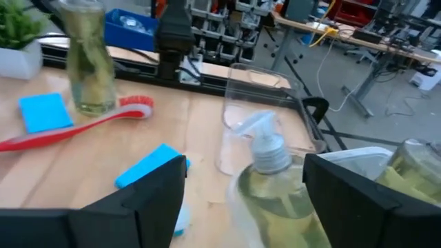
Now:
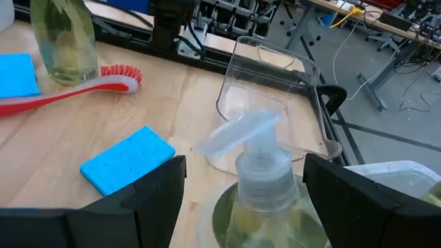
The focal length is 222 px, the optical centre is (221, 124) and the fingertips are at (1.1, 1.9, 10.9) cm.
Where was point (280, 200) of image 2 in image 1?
[280, 166]
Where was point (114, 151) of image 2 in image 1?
[140, 165]
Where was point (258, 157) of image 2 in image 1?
[263, 138]
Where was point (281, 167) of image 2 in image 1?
[278, 143]
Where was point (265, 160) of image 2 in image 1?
[267, 139]
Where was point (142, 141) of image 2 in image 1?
[162, 156]
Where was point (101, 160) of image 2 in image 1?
[131, 174]
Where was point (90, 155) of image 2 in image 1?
[121, 170]
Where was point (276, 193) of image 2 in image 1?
[277, 161]
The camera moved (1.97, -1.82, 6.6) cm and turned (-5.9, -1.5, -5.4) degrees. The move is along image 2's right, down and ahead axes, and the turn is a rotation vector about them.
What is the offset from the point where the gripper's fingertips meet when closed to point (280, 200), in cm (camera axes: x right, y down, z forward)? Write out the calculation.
Same point in image 1: (280, 166)
Lens distortion: small
Corrected for the turn = (280, 166) rotated by (5.9, 1.5, 5.4) degrees = (282, 148)
Parallax in y = 148 - 200 = -52 px
Pixels from centre = 148 - 124 = 24 px
Depth = (focal length × move down - pixels from centre × move ahead) / parallax = (222 × (-1.82) - 24 × 6.6) / (-52) = (-404.04 - 158.4) / (-52) = -562.44 / (-52) = 10.8 cm
Right of the camera = (x - centre x) × depth / focal length = (280 - 221) × 10.8 / 222 = 2.9 cm
Down from the camera = (y - centre y) × depth / focal length = (200 - 124) × 10.8 / 222 = 3.7 cm
From the fingertips = (right, down, depth) - fingertips = (2.9, 3.7, 10.8) - (1.1, 1.9, 10.9) = (1.8, 1.8, -0.1) cm
Between the fingers? maybe
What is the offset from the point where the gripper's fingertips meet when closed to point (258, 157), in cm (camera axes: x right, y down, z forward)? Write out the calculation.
Same point in image 1: (263, 138)
Lens distortion: small
Corrected for the turn = (263, 138) rotated by (5.9, 1.5, 5.4) degrees = (269, 119)
Parallax in y = 119 - 157 = -38 px
Pixels from centre = 119 - 124 = -5 px
Depth = (focal length × move down - pixels from centre × move ahead) / parallax = (222 × (-1.82) - (-5) × 6.6) / (-38) = (-404.04 - (-33)) / (-38) = -371.04 / (-38) = 9.8 cm
Right of the camera = (x - centre x) × depth / focal length = (258 - 221) × 9.8 / 222 = 1.6 cm
Down from the camera = (y - centre y) × depth / focal length = (157 - 124) × 9.8 / 222 = 1.5 cm
From the fingertips = (right, down, depth) - fingertips = (1.6, 1.5, 9.8) - (1.1, 1.9, 10.9) = (0.5, -0.4, -1.1) cm
Between the fingers? yes
